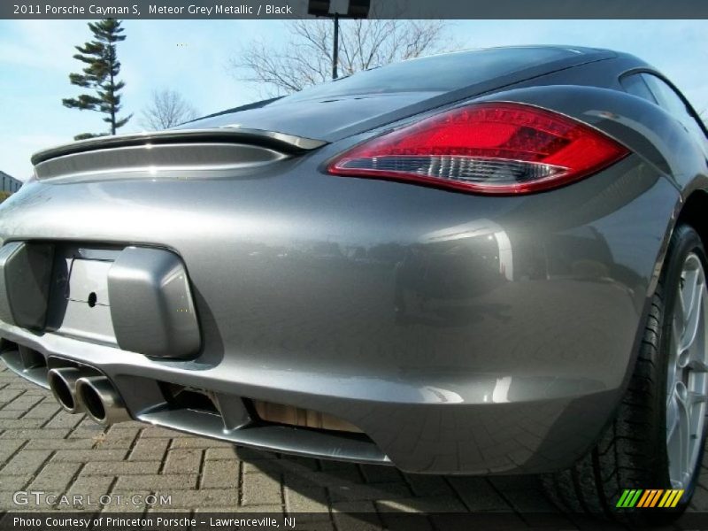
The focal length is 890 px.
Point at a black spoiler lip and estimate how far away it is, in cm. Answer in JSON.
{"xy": [185, 135], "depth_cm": 206.9}
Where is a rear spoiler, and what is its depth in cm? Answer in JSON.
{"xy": [170, 154], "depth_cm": 211.3}
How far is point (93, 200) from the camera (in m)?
2.162
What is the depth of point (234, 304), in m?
1.920
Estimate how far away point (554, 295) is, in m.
1.816
